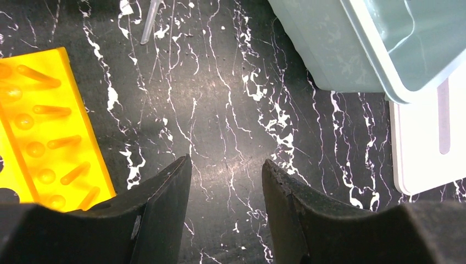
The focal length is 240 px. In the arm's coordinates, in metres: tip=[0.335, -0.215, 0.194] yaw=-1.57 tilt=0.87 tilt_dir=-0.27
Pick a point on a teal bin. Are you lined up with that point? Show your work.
Teal bin: at (381, 46)
Going straight down, the gripper lands at: (187, 141)
Offset right in the image ~ 0.157 m
Offset up in the image ~ 0.095 m
Image right, in the arm's axes = (cos(yaw), sin(yaw)) = (cos(-1.57), sin(-1.57)) = (0.001, -1.000)
Image up, in the arm's axes = (-sin(yaw), cos(yaw)) = (1.000, 0.001)
Move = offset right * image right + offset up * image up = 0.157 * (0.001, -1.000) + 0.095 * (1.000, 0.001) = (0.095, -0.157) m
Target = tip + move = (0.335, -0.215) + (0.095, -0.157) = (0.430, -0.372) m
Length of the move = sqrt(0.095**2 + (-0.157)**2) = 0.184 m
Lined up (within 0.02 m)? 0.184 >= 0.02, so no
